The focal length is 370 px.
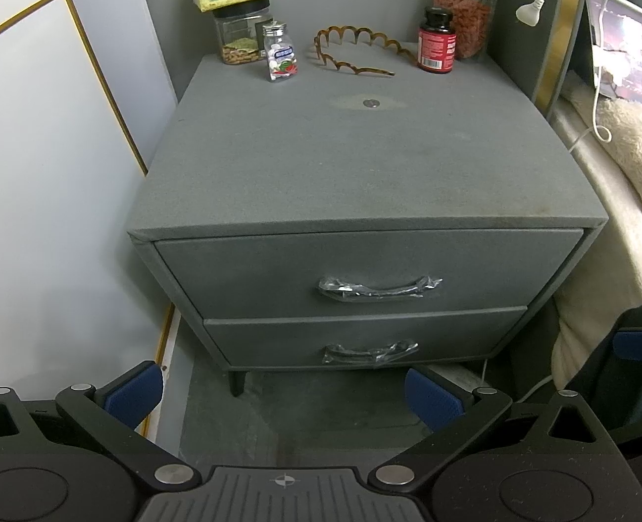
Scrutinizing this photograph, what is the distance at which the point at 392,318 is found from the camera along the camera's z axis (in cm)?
45.9

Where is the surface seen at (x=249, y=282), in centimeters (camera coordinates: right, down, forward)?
(-7.9, 2.4, 40.2)

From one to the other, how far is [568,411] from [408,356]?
0.514 metres

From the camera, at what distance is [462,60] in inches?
19.88

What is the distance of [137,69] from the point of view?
0.540 meters

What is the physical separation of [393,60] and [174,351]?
63.1 cm

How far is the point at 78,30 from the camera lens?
0.372 m

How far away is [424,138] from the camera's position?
372 mm

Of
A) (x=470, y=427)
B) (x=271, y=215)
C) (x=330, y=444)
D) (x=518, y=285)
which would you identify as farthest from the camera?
(x=330, y=444)

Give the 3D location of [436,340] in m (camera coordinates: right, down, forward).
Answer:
(0.171, 0.116, 0.520)

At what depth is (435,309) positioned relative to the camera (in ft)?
1.466

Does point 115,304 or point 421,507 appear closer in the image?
point 421,507

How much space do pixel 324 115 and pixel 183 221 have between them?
0.205 meters

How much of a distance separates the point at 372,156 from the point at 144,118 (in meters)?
0.467

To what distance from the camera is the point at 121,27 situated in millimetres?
467

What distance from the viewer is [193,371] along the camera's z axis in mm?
710

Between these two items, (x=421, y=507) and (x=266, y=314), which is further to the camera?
(x=266, y=314)

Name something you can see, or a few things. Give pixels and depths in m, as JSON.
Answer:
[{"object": "grey fabric nightstand", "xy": [367, 165], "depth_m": 0.346}, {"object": "red-labelled bottle", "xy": [436, 41], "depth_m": 0.432}, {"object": "brown wavy headband", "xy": [359, 49], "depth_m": 0.530}, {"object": "small pill bottle", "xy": [280, 54], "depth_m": 0.450}, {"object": "jar", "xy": [237, 33], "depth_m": 0.495}, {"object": "plastic-wrapped handle", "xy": [379, 292], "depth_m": 0.400}]
